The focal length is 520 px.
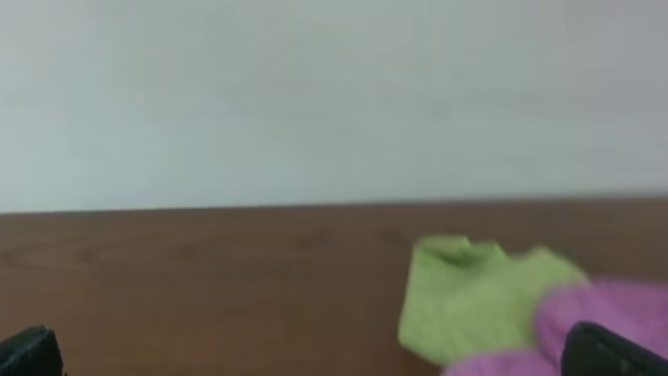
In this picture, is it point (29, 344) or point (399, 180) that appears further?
point (399, 180)

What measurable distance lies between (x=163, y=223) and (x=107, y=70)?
19.7 centimetres

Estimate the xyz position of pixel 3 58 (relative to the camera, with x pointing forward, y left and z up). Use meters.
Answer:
(0.598, 0.401, 0.158)

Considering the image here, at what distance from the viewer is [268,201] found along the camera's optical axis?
0.668 meters

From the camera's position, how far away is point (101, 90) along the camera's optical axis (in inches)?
24.14

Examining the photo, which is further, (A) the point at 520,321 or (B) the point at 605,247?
(B) the point at 605,247

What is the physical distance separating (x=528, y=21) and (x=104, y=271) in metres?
0.535

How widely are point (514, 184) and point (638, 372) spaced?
0.616 m

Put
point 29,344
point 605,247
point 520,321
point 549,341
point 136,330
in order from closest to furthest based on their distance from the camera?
point 29,344 < point 549,341 < point 520,321 < point 136,330 < point 605,247

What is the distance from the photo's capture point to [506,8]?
0.585 metres

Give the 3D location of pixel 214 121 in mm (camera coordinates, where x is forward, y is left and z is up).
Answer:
(629, 148, 82)

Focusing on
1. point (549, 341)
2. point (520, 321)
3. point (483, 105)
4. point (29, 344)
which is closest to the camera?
point (29, 344)

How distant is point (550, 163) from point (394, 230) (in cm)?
22.3

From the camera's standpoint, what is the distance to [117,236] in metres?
0.580

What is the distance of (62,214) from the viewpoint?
0.628 m

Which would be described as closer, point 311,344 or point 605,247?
point 311,344

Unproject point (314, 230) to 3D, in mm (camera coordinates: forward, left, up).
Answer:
(595, 23, -48)

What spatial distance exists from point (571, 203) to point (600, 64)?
169mm

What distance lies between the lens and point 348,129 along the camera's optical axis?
0.636 m

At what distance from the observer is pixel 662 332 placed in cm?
35.3

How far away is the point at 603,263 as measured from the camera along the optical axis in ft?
1.755

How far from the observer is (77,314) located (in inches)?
17.88

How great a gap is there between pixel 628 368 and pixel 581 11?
0.601 metres
